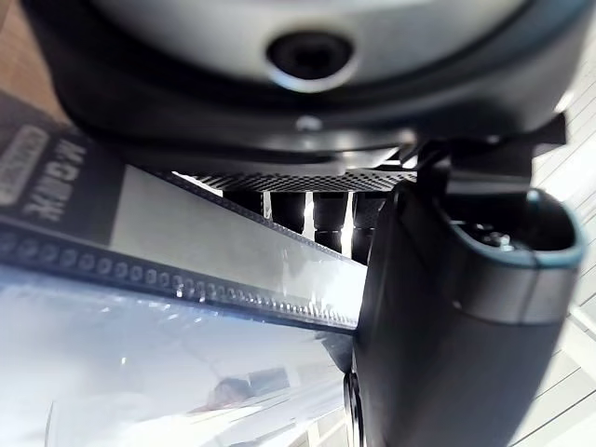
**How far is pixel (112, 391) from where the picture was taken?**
Roughly 62 mm.

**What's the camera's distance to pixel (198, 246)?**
62 mm from the camera.

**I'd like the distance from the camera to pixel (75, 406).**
Approximately 61 mm.

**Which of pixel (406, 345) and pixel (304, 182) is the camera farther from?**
That's pixel (304, 182).

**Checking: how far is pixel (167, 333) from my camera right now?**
About 55 mm.

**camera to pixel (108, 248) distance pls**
Roughly 47 mm from the viewpoint.

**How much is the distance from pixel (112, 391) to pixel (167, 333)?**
Best guess: 23 mm.

